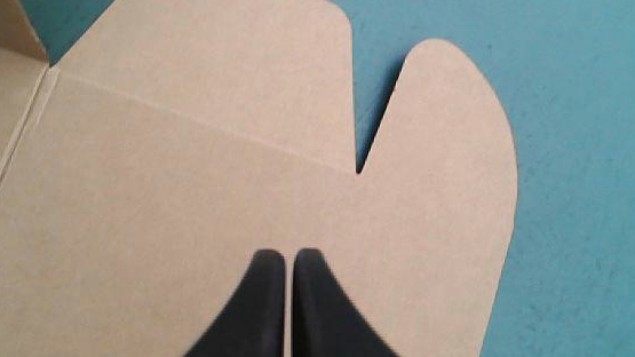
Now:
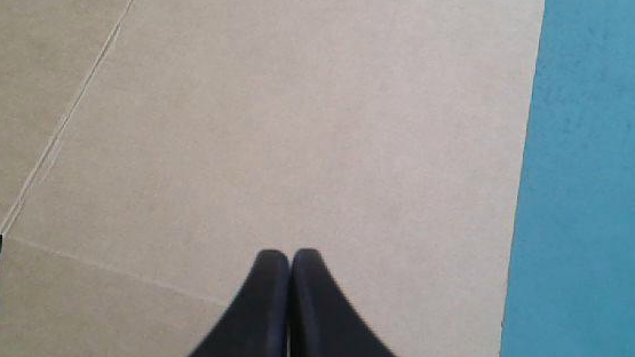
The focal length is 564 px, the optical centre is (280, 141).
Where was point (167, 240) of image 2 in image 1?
out of view
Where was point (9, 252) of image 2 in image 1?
out of view
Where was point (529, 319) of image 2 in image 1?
out of view
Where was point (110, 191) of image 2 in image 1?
out of view
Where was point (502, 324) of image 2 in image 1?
out of view
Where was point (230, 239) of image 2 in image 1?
out of view
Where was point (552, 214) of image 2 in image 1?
out of view
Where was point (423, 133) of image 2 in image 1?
out of view
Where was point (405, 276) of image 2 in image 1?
out of view
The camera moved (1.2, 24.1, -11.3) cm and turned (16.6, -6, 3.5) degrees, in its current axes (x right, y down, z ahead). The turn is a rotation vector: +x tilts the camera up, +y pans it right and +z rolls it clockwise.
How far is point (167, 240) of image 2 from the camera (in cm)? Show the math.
Same point in image 1: out of view, so can't triangulate
Depth by eye ≈ 32.4 cm
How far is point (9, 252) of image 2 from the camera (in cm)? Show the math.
Same point in image 1: out of view, so can't triangulate
Depth by eye ≈ 31.3 cm
